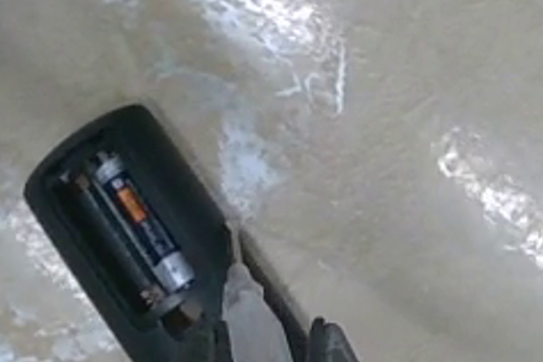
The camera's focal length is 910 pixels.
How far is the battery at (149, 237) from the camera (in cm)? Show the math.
Physical size ≈ 4.5 cm
Opposite edges: (95, 158), (183, 287)
Apparent size = sqrt((183 - 95)^2 + (287 - 158)^2) = 156 px
Distance from the camera = focal length * physical size / apparent size = 910 * 4.5 / 156 = 26.2 cm
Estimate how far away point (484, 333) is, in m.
0.260
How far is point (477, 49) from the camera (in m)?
0.263
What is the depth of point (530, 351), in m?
0.258
